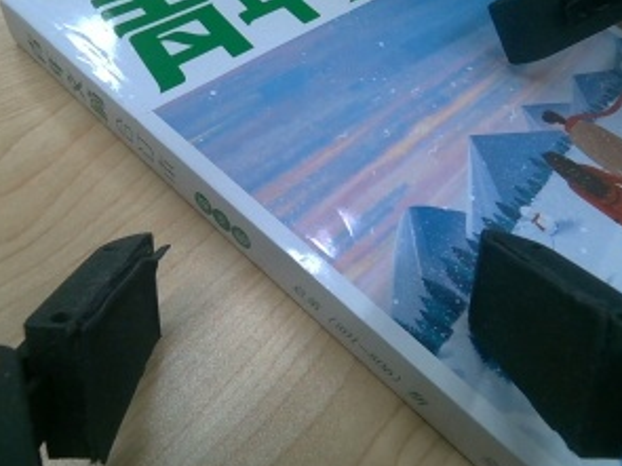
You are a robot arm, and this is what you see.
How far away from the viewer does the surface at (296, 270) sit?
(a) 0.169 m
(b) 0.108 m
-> (b) 0.108 m
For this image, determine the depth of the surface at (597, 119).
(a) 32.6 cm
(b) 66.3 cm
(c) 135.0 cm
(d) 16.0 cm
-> (d) 16.0 cm
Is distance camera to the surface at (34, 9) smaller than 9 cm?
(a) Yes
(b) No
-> (b) No
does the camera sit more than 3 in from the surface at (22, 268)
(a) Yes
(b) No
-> (a) Yes
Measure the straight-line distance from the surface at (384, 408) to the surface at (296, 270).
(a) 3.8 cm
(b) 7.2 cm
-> (a) 3.8 cm
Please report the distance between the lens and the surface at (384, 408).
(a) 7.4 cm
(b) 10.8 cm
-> (b) 10.8 cm
